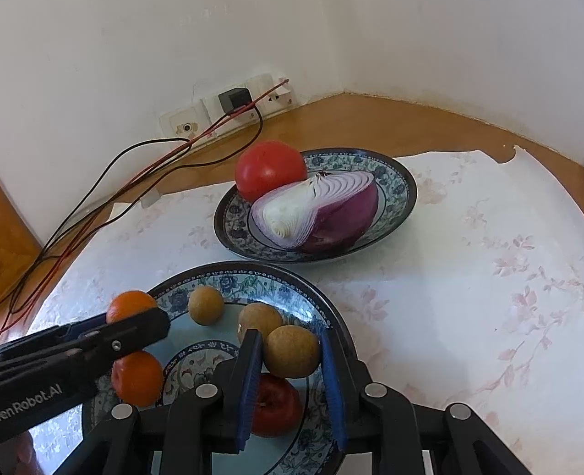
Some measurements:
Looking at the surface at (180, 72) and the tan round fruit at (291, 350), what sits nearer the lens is the tan round fruit at (291, 350).
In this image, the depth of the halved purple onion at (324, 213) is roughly 15.1cm.
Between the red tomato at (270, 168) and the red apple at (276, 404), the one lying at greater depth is the red tomato.
